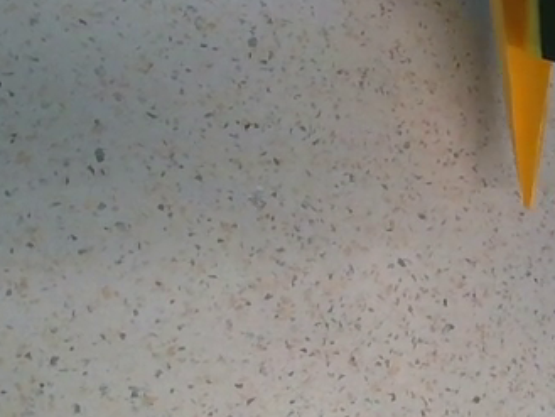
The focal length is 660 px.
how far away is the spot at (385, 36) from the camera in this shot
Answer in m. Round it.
0.33 m.

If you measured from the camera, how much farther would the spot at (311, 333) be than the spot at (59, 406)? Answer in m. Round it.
0.04 m.

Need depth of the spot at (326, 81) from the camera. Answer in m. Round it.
0.31 m.

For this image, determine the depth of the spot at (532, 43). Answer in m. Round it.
0.27 m.

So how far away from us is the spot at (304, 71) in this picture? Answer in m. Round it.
0.30 m.

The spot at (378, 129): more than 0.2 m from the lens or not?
Yep.

